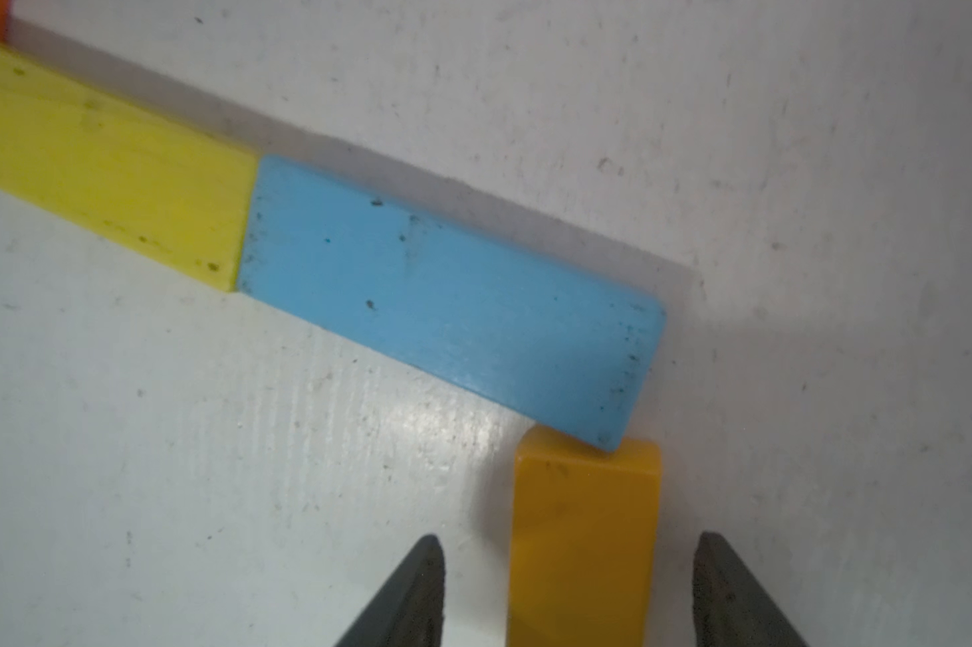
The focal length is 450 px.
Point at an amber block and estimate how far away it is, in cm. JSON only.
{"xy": [582, 547], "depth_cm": 8.3}
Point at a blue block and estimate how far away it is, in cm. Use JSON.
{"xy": [448, 305], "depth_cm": 8.5}
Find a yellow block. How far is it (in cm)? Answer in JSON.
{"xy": [83, 153], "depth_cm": 9.2}
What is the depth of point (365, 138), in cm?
9.6
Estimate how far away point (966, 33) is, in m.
0.077
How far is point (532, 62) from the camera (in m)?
0.088
